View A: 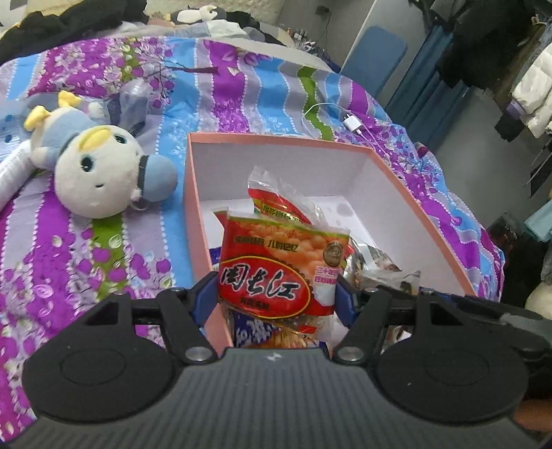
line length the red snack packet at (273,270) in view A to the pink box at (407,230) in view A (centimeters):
31.5
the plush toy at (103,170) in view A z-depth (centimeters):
25.2
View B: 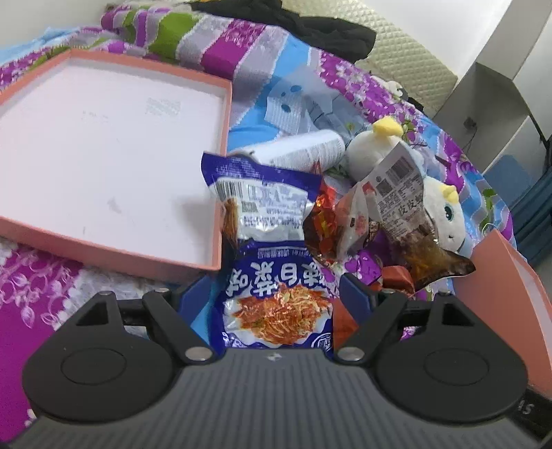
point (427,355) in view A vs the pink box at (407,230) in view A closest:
point (427,355) in view A
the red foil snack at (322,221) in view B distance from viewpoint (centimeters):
23.1
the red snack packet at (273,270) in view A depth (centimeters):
12.7
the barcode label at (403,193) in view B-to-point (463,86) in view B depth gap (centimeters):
117.7
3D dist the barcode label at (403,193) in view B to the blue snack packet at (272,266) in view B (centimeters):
19.4
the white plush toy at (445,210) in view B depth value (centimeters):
29.0
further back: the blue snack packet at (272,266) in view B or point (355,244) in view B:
point (355,244) in view B
